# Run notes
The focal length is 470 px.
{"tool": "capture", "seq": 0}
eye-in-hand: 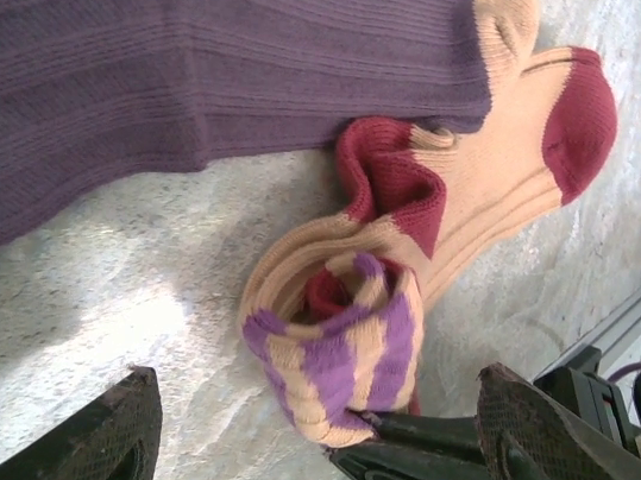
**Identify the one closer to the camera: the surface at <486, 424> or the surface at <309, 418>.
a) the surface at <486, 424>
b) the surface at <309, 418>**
a

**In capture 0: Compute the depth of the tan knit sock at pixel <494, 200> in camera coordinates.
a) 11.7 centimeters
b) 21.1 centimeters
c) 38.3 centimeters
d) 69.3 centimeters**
b

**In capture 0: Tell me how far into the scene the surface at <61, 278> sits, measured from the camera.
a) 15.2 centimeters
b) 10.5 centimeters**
b

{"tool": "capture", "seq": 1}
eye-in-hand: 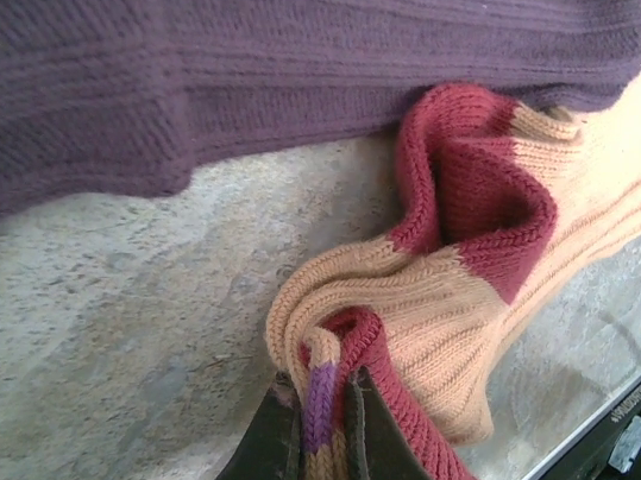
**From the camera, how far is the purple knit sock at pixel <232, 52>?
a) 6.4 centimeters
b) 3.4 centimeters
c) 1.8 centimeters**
a

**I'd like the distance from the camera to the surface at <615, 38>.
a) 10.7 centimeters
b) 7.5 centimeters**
a

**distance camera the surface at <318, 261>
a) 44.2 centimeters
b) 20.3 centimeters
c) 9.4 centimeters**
c

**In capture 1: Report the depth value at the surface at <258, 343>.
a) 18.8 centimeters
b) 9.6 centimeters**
b

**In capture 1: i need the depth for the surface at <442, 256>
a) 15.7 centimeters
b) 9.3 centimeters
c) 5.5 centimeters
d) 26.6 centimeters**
b

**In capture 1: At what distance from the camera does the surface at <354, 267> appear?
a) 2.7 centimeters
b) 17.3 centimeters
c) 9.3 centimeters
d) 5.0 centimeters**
c

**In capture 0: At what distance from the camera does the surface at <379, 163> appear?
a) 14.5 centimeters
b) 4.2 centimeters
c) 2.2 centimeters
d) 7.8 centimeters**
a

